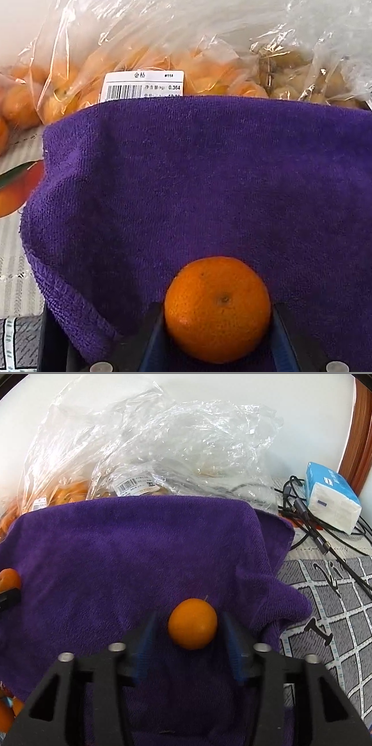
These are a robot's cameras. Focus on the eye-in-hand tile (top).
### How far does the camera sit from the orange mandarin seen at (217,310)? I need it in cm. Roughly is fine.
10 centimetres

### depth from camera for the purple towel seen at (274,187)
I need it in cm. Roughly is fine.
17 centimetres

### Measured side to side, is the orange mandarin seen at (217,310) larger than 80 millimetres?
no

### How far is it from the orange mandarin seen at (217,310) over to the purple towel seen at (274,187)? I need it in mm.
92 millimetres

